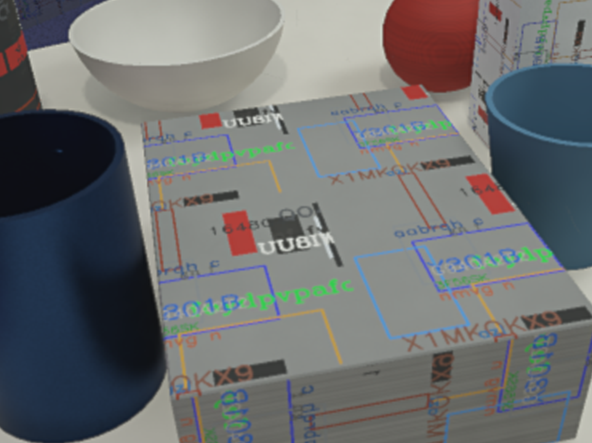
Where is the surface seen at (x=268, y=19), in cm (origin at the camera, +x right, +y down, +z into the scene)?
(-2.1, -14.5, 58.0)

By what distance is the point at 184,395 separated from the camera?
0.830ft

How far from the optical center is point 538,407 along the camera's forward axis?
293 millimetres

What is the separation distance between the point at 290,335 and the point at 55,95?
1.253 ft

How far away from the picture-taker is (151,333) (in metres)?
0.33

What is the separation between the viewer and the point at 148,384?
33.0 cm

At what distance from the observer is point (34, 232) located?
261 mm

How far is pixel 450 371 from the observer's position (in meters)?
0.27

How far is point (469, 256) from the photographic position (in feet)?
1.00

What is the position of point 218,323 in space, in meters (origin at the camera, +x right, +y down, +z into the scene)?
(-0.028, 0.036, 0.280)

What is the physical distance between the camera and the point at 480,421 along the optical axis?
0.953 ft

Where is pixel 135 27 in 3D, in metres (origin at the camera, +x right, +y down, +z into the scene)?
(-0.121, -0.146, 0.603)

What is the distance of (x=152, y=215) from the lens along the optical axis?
0.34m
